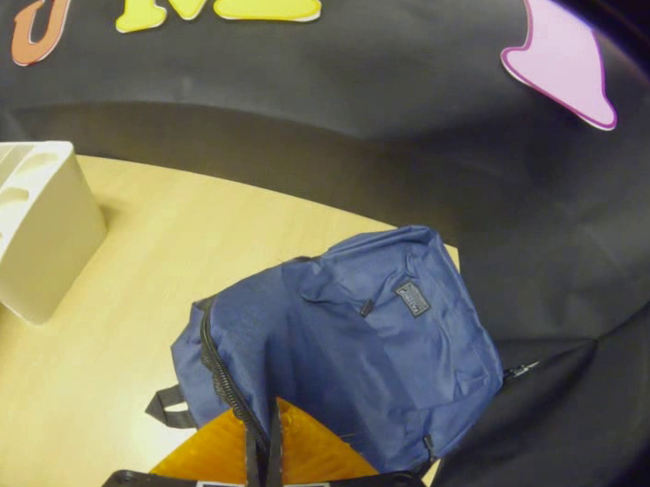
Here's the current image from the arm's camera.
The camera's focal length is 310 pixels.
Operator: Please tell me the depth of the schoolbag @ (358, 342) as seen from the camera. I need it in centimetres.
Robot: I'd estimate 30.2 centimetres.
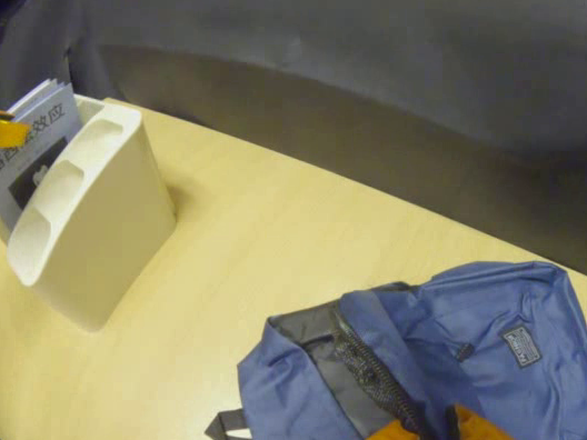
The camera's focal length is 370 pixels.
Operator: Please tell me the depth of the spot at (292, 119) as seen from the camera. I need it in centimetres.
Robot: I'd estimate 48.6 centimetres.
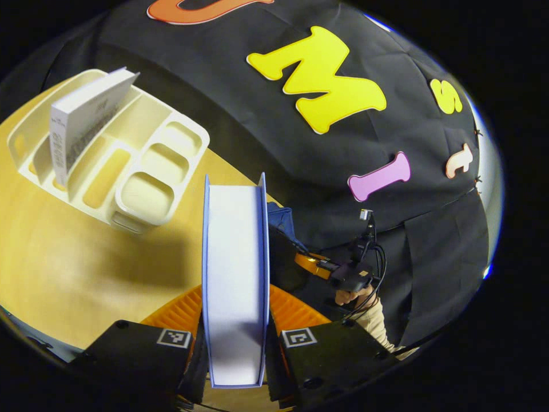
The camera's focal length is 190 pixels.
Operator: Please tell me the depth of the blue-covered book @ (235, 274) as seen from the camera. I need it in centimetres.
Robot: I'd estimate 9.7 centimetres.
